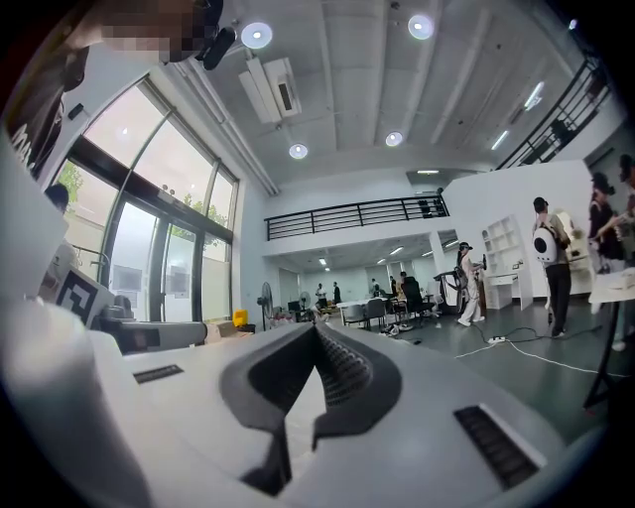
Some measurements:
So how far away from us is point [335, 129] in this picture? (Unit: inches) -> 165.4 inches.
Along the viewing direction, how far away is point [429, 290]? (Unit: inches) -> 129.6 inches.
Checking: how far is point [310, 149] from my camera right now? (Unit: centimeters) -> 486.4 centimeters.
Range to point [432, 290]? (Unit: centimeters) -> 319.3 centimeters.
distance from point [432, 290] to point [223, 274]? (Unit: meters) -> 5.062 meters.
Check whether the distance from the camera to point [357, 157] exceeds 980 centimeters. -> No.
